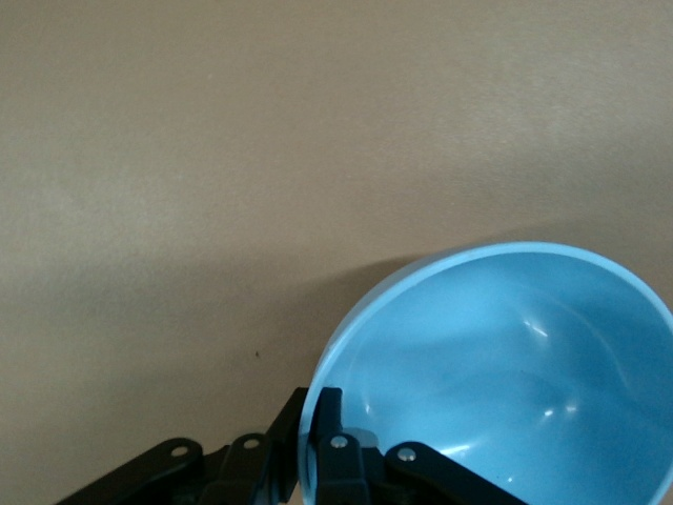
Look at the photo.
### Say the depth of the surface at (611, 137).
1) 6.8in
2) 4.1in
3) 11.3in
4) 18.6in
1

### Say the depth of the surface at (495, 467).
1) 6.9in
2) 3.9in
1

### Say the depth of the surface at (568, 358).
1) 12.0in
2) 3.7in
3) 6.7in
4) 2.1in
3

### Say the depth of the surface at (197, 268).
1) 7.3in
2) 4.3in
1

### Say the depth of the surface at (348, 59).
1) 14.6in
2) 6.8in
2

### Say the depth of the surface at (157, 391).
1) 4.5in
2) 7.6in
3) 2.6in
2

